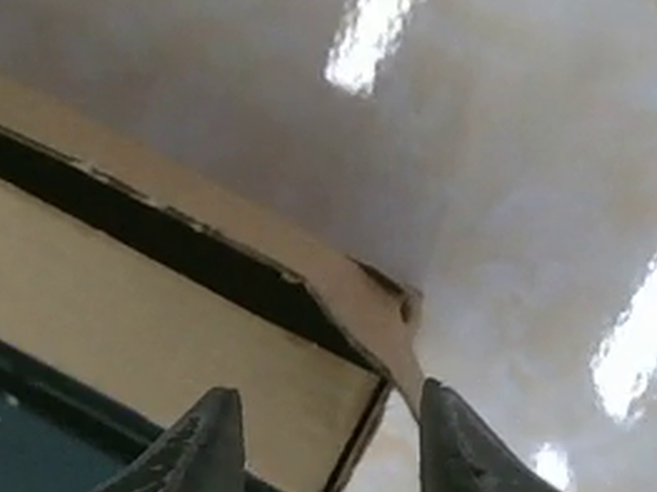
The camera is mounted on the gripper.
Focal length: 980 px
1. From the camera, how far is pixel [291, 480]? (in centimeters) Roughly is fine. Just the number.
19
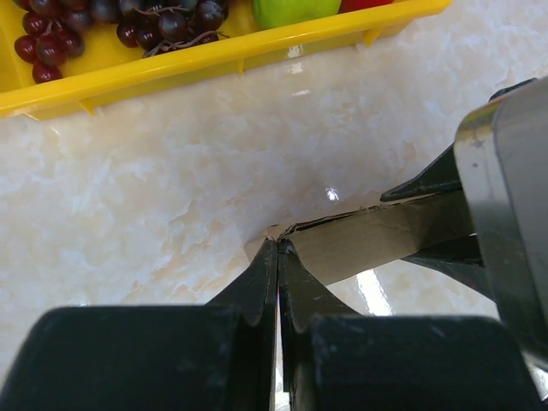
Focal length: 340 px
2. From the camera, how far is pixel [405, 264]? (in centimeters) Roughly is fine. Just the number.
31
